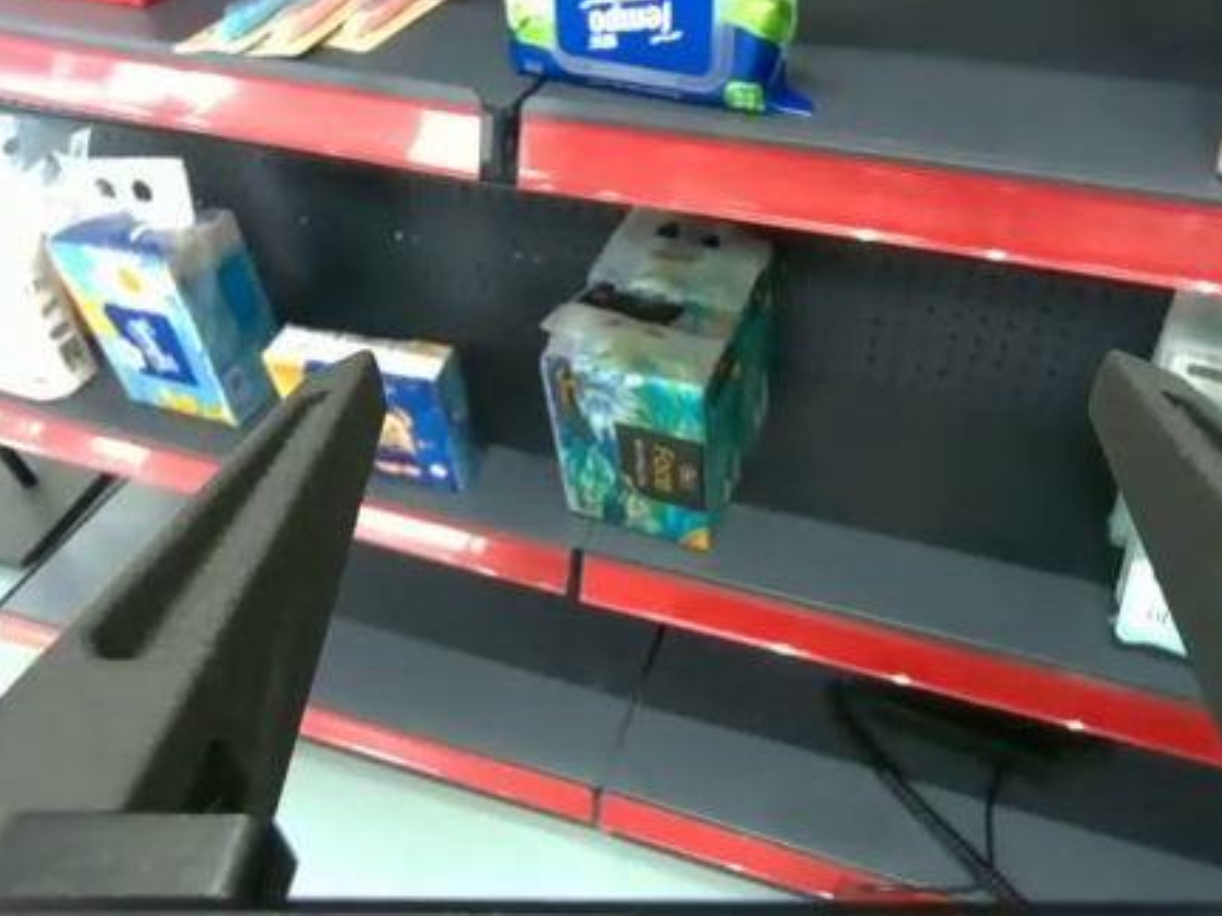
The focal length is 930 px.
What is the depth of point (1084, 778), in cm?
96.2
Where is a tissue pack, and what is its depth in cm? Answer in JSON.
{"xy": [168, 293], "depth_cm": 74.7}
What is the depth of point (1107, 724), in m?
0.682
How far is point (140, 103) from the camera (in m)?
0.567
